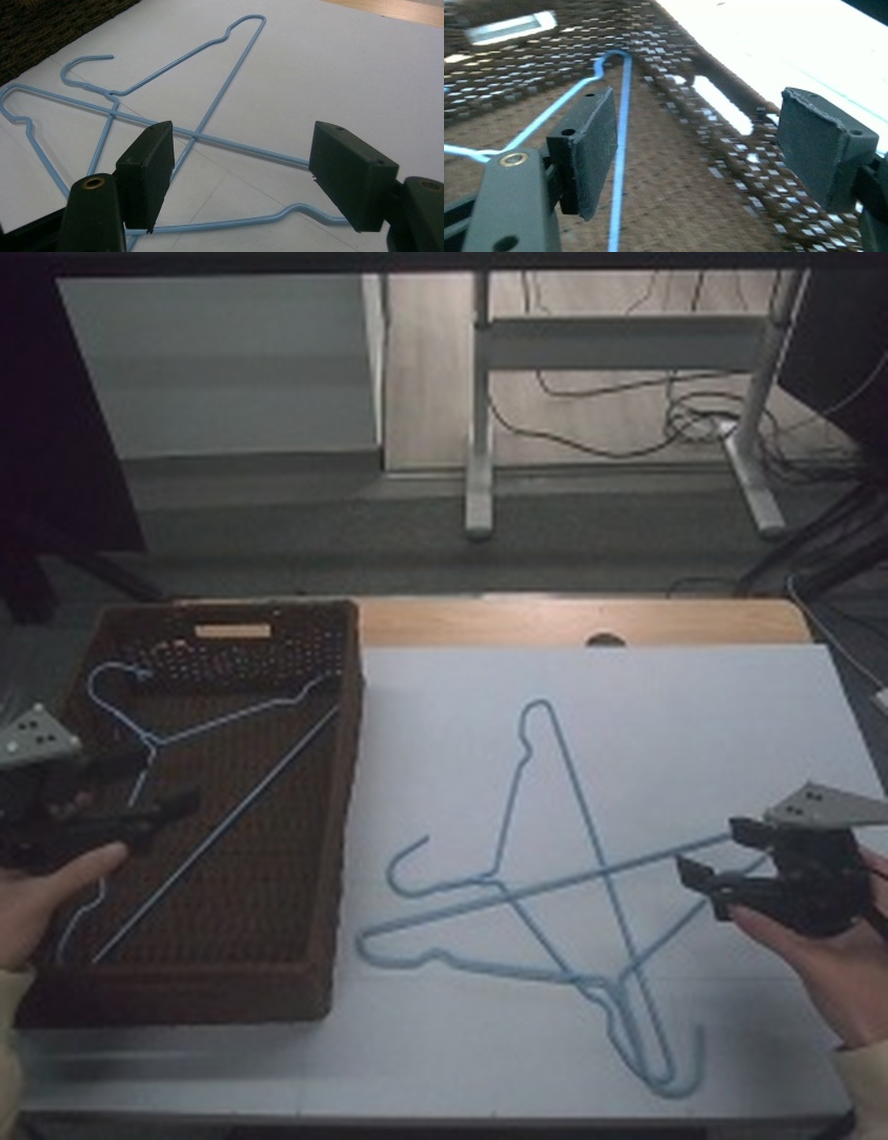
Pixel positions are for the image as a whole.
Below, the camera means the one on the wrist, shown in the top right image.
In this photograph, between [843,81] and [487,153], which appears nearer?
[487,153]

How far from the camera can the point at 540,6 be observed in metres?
0.286

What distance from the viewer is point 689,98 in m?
0.290

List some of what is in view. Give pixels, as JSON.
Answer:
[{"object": "hanger wire", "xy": [619, 168]}]

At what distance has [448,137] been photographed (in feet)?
0.942

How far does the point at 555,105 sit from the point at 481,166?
9.7cm

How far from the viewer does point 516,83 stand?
1.077 feet

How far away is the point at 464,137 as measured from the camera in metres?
0.289

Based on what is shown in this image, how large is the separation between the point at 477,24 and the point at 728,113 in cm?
25.0

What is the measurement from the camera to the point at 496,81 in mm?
312

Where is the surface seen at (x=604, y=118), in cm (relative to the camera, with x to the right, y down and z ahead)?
(-2.2, -0.3, 10.2)

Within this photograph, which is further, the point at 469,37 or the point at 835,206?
the point at 469,37

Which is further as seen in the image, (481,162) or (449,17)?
(481,162)

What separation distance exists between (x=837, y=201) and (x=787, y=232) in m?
0.185

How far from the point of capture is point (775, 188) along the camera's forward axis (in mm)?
231

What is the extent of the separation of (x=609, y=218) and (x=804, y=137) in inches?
7.95

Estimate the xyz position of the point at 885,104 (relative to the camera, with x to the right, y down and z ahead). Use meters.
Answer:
(0.333, -0.032, 0.392)

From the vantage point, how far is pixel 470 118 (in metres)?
0.304
